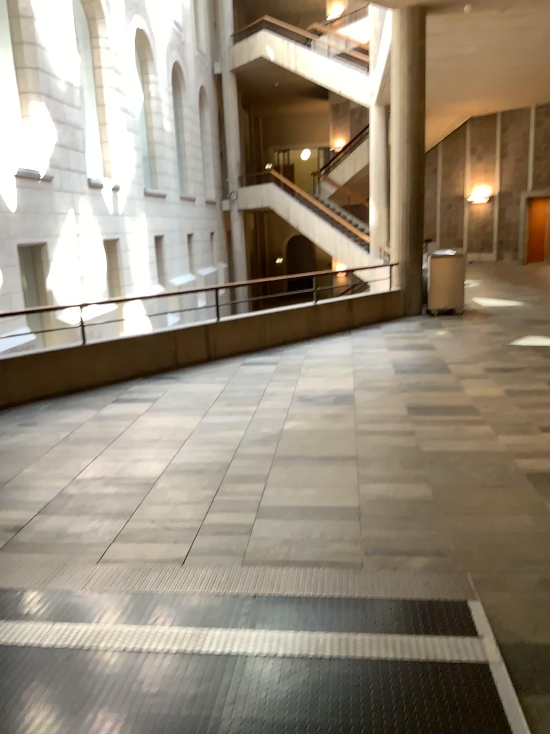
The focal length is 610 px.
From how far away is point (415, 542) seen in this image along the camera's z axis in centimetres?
319

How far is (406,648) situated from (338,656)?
0.26 m

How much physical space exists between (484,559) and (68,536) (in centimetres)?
221

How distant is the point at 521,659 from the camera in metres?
2.34

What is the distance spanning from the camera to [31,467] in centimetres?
451

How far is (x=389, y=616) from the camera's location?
2.59 metres

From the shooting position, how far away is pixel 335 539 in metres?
3.27

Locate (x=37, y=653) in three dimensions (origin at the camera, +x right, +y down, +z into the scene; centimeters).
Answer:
(-92, 114, 238)

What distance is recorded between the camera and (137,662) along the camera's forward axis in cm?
235

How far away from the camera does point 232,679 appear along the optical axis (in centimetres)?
224

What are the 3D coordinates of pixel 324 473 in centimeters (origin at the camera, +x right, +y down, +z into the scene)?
(34, 78, 416)

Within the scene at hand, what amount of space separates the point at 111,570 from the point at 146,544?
28 cm

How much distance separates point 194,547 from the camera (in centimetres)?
324

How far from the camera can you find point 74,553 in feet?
10.6

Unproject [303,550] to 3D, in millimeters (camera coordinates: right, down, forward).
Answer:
(154, 989, 3162)

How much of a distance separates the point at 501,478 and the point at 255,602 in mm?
1977
